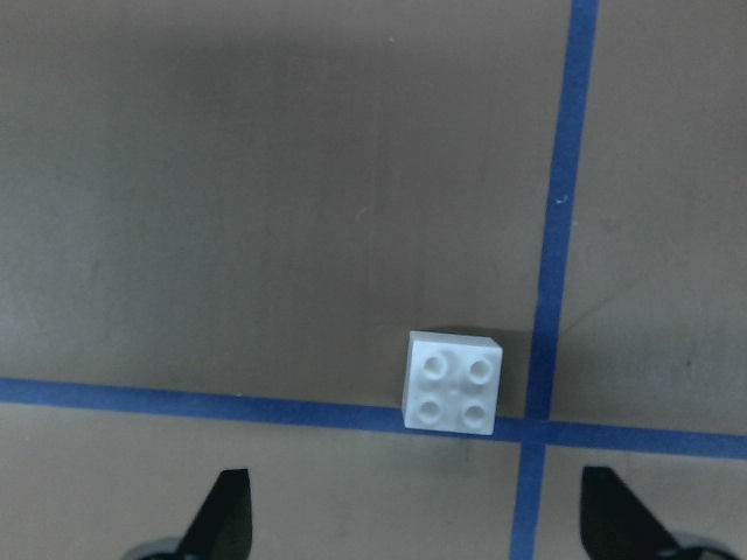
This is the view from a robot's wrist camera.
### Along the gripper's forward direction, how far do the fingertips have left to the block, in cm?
3.4 cm.

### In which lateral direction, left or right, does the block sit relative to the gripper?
Right.

